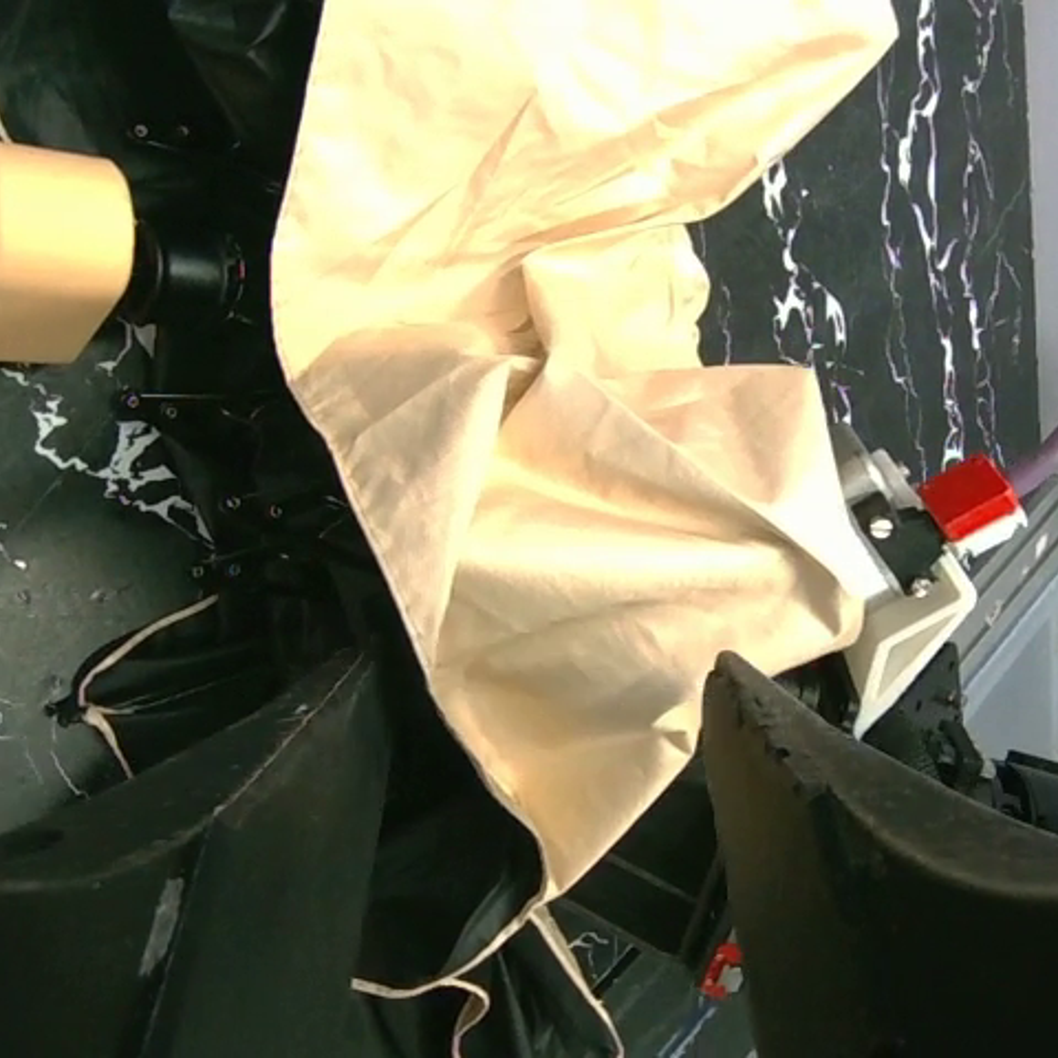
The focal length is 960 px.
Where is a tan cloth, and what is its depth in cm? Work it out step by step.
Location: (596, 483)
Edges: (325, 435), (829, 453)
Apparent span = sqrt((829 - 325)**2 + (453 - 435)**2) = 504 px
Actual span ~ 8.6 cm
Distance = focal length * actual span / apparent span = 960 * 8.6 / 504 = 16.4 cm
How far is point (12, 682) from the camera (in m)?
0.213
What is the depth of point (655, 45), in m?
0.192
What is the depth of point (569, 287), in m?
0.206
